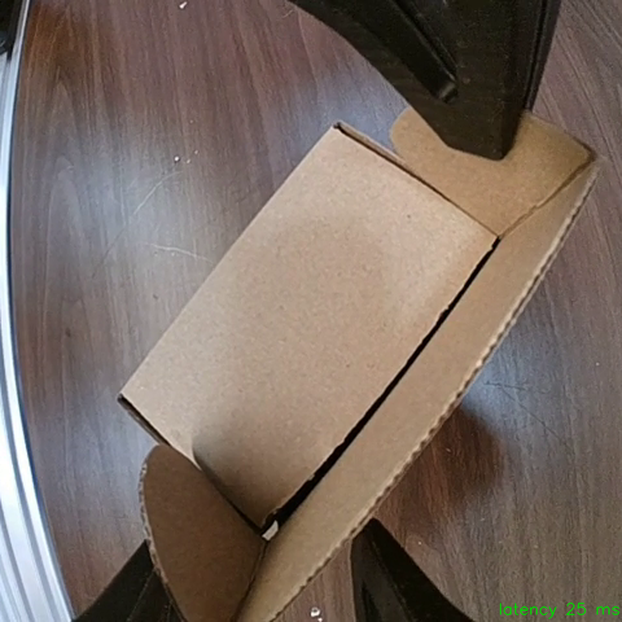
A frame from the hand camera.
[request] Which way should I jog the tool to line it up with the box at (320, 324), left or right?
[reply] Right.
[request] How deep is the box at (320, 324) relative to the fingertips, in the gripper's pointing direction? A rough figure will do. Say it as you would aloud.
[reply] Five centimetres.
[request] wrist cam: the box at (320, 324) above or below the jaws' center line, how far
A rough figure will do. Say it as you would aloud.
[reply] Three centimetres up.
